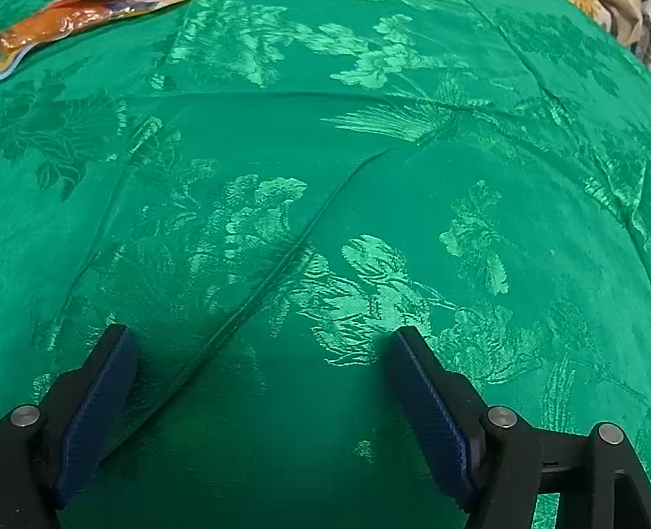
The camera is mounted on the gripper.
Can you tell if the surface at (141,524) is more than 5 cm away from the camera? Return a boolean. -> True
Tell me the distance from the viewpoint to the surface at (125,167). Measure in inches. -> 6.1 in.
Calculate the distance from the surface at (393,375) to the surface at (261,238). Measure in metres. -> 0.066 m.
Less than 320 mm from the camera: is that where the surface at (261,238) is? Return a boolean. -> True
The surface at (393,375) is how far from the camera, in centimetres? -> 11.5 cm.
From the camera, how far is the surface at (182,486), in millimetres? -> 97 mm.
